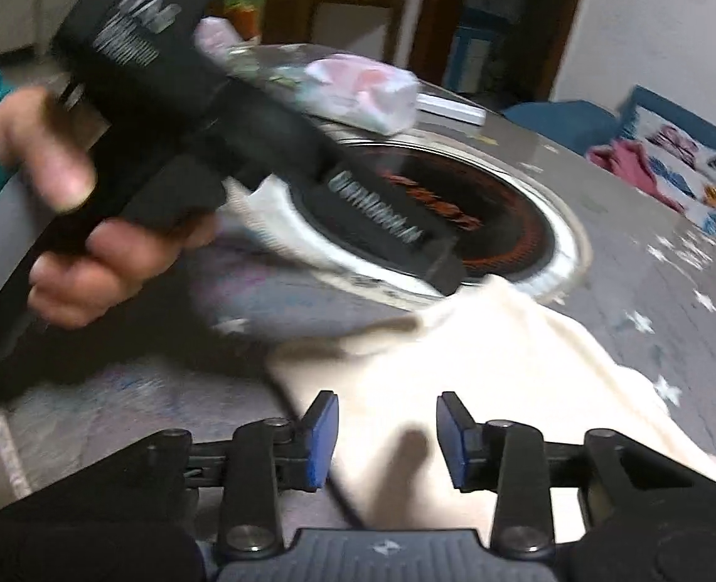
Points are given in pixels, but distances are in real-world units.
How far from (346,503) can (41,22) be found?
452.1cm

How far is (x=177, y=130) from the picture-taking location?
4.81 inches

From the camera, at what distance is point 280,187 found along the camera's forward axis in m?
0.366

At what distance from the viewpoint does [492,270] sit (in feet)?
1.066

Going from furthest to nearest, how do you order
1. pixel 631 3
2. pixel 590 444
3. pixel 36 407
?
pixel 631 3 > pixel 36 407 > pixel 590 444

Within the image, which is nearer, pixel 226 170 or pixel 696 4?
pixel 226 170

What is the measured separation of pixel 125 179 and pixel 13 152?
0.144 ft

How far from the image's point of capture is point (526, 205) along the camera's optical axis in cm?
42.3

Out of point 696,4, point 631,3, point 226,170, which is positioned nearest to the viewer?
point 226,170

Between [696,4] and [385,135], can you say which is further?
[696,4]

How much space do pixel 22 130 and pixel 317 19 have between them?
2864 millimetres

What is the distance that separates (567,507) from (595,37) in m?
2.094

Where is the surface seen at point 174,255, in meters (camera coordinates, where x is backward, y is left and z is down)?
(-0.158, 0.066, -0.012)

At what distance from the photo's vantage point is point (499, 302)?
251mm

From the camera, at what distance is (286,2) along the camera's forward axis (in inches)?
73.63

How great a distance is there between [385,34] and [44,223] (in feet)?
8.425

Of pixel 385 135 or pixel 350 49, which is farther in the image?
pixel 350 49

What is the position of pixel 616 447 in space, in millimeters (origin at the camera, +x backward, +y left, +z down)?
(-76, -49, 30)

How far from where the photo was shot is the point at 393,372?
8.17 inches

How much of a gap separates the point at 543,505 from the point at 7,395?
9.03 inches

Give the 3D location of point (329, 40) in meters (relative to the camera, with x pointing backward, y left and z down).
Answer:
(-2.519, 0.191, -1.502)

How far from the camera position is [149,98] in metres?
0.110

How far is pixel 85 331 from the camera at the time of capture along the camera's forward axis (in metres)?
0.217
